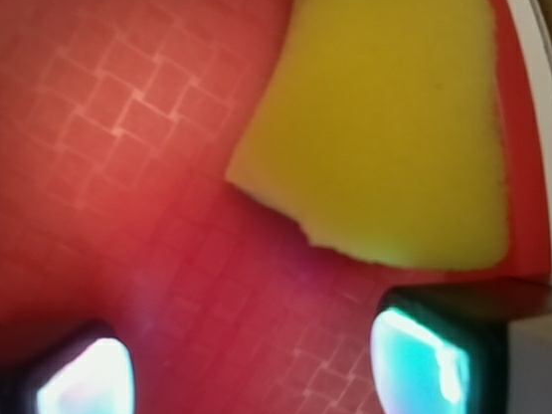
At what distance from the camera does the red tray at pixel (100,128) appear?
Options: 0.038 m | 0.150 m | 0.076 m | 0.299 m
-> 0.076 m
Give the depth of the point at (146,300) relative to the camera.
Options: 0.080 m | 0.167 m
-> 0.080 m
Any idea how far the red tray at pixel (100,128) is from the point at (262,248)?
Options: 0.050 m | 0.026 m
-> 0.050 m
